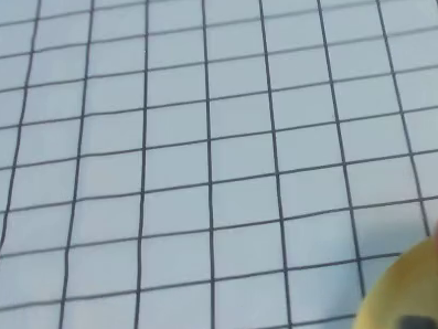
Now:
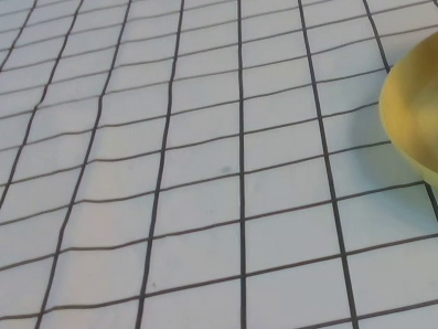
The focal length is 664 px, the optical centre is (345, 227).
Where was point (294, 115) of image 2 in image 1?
[264, 318]
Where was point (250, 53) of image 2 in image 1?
[222, 206]
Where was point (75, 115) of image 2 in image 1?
[42, 272]
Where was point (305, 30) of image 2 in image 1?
[277, 178]
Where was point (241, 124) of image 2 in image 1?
[212, 321]
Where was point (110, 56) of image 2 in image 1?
[74, 178]
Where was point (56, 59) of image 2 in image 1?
[16, 169]
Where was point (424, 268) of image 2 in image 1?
out of view
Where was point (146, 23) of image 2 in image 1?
[109, 127]
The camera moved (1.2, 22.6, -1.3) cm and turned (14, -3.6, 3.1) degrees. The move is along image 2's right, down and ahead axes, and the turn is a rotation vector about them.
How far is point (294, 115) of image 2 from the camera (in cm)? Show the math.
In image 1: (264, 318)
Lens distortion: small
Without the rotation = (264, 318) rotated by (-14, 3.6, -3.1) degrees = (312, 495)
Parallax in y = 495 − 115 = 380 px
Pixels from centre = 495 − 227 = 268 px
Depth = (focal length × move down − pixels from centre × move ahead) / parallax = (664 × 22.6 − 268 × (-1.3)) / 380 = (15006.4 − (-348.4)) / 380 = 15354.8 / 380 = 40.4 cm
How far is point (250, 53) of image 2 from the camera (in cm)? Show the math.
In image 1: (222, 206)
Lens distortion: small
Without the rotation = (222, 206) rotated by (-14, 3.6, -3.1) degrees = (266, 376)
Parallax in y = 376 − 53 = 323 px
Pixels from centre = 376 − 227 = 149 px
Depth = (focal length × move down − pixels from centre × move ahead) / parallax = (664 × 22.6 − 149 × (-1.3)) / 323 = (15006.4 − (-193.7)) / 323 = 15200.1 / 323 = 47.1 cm
